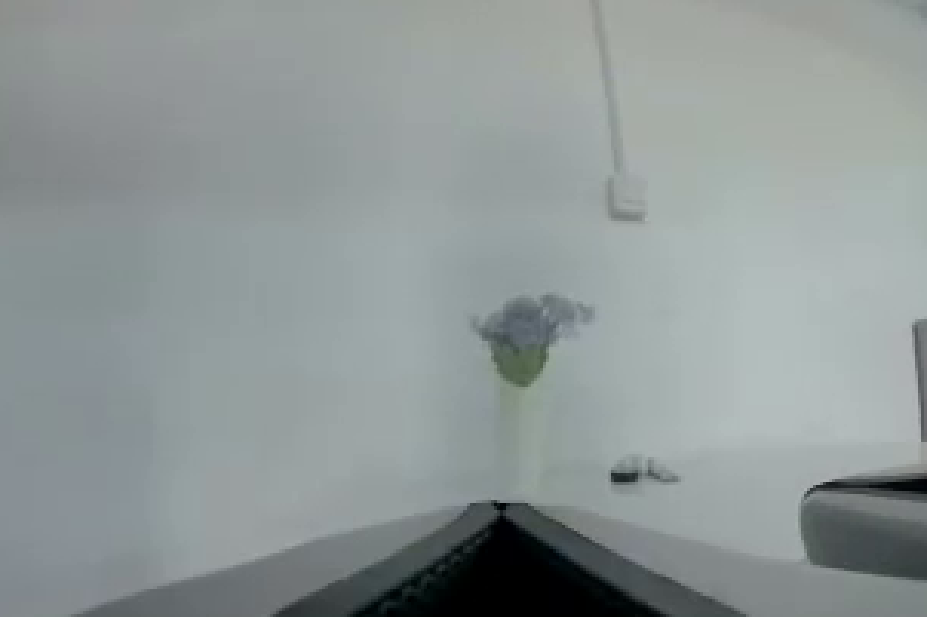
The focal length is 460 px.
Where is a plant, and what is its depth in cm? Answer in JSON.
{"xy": [523, 326], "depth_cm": 68.4}
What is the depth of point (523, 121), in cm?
104.9
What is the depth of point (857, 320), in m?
1.129
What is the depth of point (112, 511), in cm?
68.6
